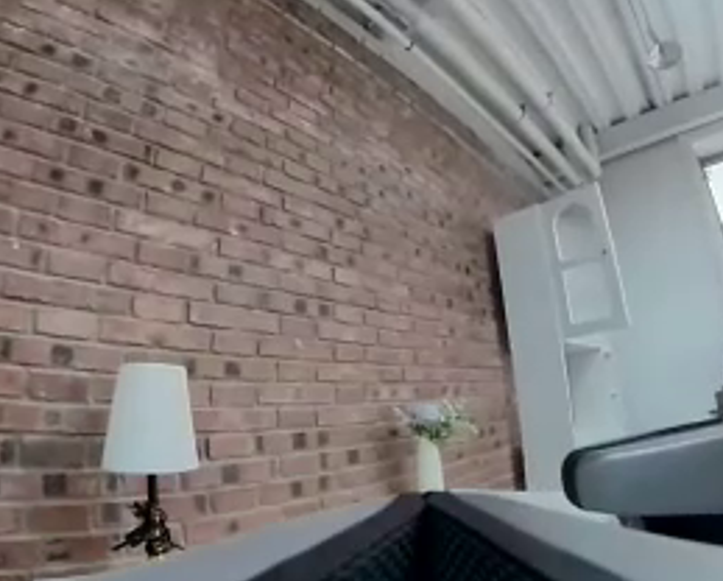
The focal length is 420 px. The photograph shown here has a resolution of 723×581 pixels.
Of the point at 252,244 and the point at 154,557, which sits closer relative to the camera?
the point at 154,557

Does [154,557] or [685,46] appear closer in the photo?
[154,557]

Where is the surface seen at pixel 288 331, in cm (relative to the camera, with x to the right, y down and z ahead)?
(-18.8, 10.4, 108.6)

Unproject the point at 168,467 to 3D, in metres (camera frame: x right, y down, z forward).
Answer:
(-0.305, 0.276, 0.613)

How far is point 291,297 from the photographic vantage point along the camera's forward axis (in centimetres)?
111.8

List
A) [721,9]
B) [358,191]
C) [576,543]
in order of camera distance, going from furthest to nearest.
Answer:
1. [721,9]
2. [358,191]
3. [576,543]

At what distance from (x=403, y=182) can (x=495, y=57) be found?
2.477ft

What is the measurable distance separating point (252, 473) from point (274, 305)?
0.41 m

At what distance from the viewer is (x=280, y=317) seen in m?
1.08

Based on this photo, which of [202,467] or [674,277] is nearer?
[202,467]

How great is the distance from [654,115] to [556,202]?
5.044 ft

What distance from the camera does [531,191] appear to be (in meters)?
2.72

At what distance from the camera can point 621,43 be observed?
1.93m

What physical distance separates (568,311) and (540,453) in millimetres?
634

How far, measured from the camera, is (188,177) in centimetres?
97.8

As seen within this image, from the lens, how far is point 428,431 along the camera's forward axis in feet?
3.71

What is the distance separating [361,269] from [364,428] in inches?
19.23

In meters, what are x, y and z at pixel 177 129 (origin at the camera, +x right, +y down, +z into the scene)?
(-0.458, -0.393, 0.976)

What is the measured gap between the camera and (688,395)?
7.059ft

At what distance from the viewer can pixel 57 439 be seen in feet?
2.18

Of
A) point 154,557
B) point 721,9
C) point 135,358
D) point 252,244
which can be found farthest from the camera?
point 721,9

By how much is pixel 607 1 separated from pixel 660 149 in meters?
1.23

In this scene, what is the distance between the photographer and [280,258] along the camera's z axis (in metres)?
1.12
